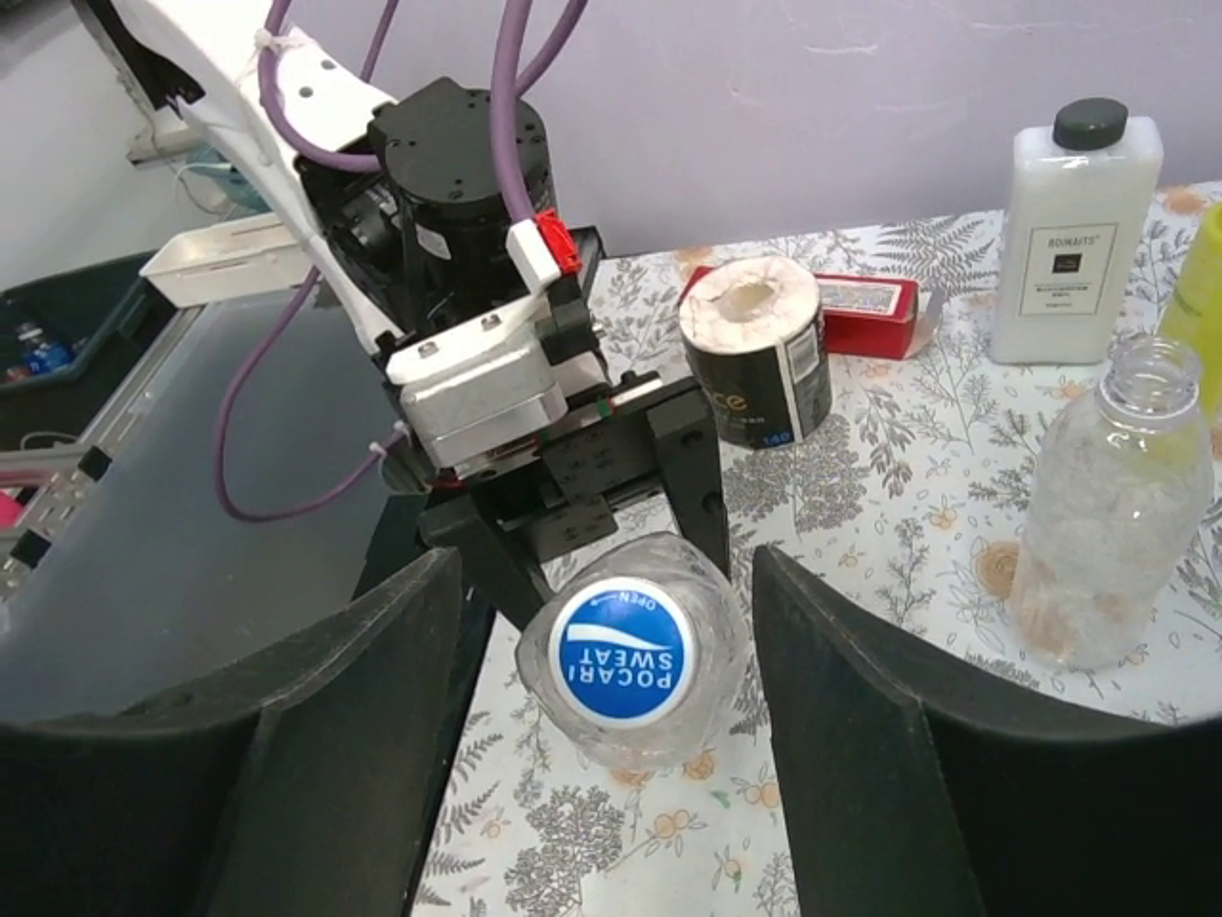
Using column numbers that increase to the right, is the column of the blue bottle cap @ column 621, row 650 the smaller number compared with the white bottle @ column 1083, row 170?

yes

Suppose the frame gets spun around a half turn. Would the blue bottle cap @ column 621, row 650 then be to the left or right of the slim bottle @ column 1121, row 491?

right

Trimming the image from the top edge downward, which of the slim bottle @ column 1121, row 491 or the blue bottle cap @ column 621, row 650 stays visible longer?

the blue bottle cap

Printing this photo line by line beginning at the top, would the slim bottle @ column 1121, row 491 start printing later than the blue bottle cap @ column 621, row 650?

no

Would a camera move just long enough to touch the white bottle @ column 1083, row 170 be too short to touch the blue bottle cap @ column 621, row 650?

no

